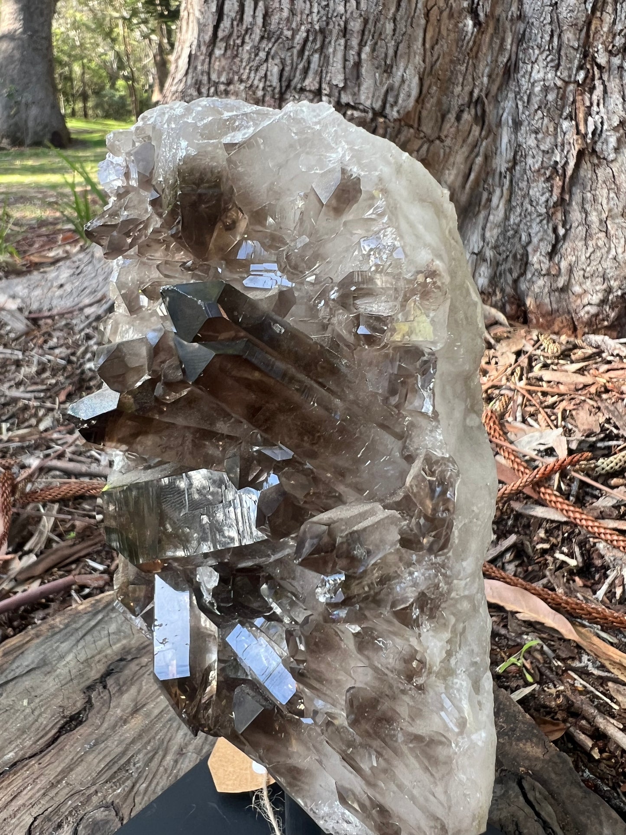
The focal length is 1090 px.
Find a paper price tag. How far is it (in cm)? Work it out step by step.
Pixel: (235, 769)
Endpoints: (211, 753), (261, 787)
Span in the image = sqrt((261 - 211)**2 + (787 - 753)**2) = 60 px
True span ~ 3.0 cm
Depth = focal length * true span / span in the image = 1090 * 3.0 / 60 = 54.5 cm
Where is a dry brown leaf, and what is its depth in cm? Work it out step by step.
Pixel: (527, 606)
Endpoints: (485, 583), (578, 636)
Span in the image = sqrt((578 - 485)**2 + (636 - 583)**2) = 107 px
True span ~ 6.3 cm
Depth = focal length * true span / span in the image = 1090 * 6.3 / 107 = 64.2 cm
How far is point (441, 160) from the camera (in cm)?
77.3
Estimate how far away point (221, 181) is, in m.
0.43
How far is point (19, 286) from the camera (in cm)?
95.2
